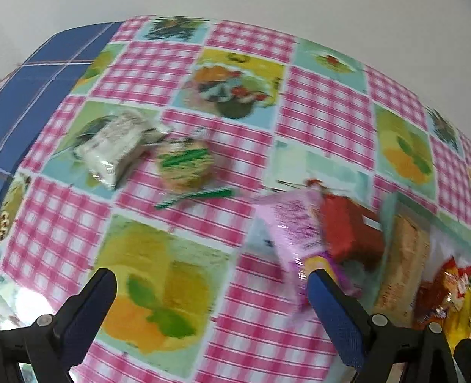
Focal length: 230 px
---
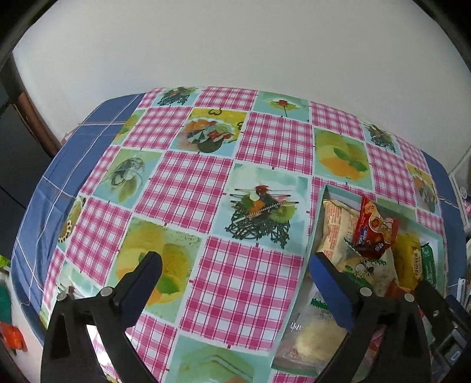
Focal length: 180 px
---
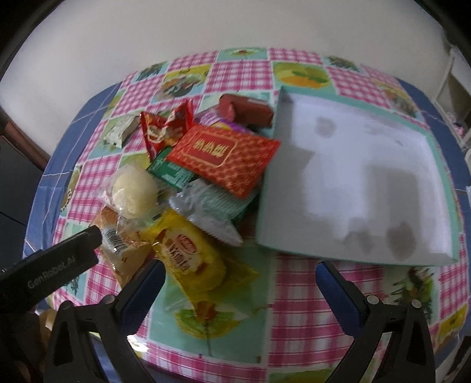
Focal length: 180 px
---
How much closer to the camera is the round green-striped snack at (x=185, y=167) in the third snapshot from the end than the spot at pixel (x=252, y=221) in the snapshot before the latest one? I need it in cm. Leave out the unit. 3.5
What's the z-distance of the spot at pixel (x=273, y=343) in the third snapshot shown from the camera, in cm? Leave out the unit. 12.7
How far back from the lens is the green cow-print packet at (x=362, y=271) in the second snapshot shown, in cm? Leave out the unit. 13.7
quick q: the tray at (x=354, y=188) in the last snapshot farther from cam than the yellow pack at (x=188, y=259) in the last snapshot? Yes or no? yes
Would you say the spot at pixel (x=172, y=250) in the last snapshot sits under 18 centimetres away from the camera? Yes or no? yes
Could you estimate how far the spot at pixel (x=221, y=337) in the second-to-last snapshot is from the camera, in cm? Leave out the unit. 16.2
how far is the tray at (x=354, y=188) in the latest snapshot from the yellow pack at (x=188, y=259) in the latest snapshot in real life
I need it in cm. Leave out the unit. 18.8
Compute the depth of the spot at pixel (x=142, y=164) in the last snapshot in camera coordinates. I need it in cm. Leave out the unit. 23.4
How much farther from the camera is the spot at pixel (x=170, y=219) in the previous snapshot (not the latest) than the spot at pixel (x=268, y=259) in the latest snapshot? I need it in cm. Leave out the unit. 6.8
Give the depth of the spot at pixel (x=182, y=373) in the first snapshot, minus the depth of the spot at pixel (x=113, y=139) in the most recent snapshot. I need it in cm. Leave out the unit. -11.3
